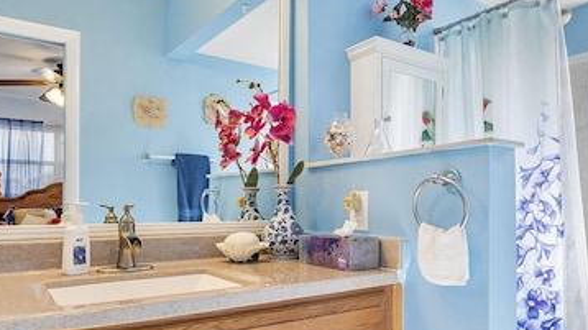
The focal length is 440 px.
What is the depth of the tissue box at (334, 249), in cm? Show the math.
Edge pixels: (298, 251), (380, 253)
Real span ≈ 24.0 cm
Apparent span = sqrt((380 - 298)^2 + (253 - 251)^2) = 82 px
Distance from the camera = focal length * real span / apparent span = 440 * 24.0 / 82 = 128.8 cm
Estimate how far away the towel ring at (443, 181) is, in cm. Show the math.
Edge pixels: (458, 173), (458, 225)
Real span ≈ 13.9 cm
Apparent span = 225 - 173 = 52 px
Distance from the camera = focal length * real span / apparent span = 440 * 13.9 / 52 = 117.6 cm
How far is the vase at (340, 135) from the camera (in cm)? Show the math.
Edge pixels: (339, 113), (339, 157)
Real span ≈ 16.2 cm
Apparent span = 157 - 113 = 44 px
Distance from the camera = focal length * real span / apparent span = 440 * 16.2 / 44 = 162.0 cm
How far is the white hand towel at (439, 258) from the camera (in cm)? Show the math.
Edge pixels: (455, 224), (455, 286)
Real span ≈ 16.1 cm
Apparent span = 286 - 224 = 62 px
Distance from the camera = focal length * real span / apparent span = 440 * 16.1 / 62 = 114.3 cm
